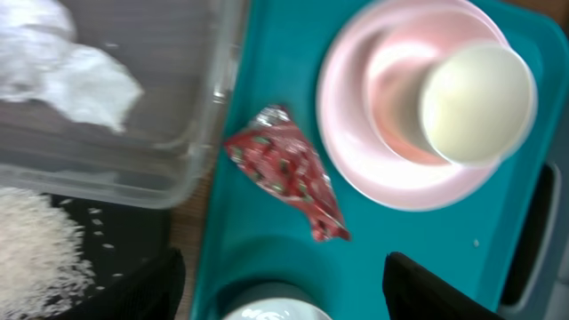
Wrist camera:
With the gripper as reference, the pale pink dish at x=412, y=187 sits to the right.
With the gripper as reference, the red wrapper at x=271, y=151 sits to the left.
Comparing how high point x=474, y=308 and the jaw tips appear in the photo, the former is lower.
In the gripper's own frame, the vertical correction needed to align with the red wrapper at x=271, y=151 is 23 millimeters down.
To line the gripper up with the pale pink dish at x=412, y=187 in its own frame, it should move 119 millimeters right and 68 millimeters down.
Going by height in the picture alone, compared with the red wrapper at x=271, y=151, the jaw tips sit lower.
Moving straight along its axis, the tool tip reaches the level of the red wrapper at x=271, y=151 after 141 millimeters.
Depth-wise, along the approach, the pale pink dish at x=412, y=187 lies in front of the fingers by 160 millimeters.
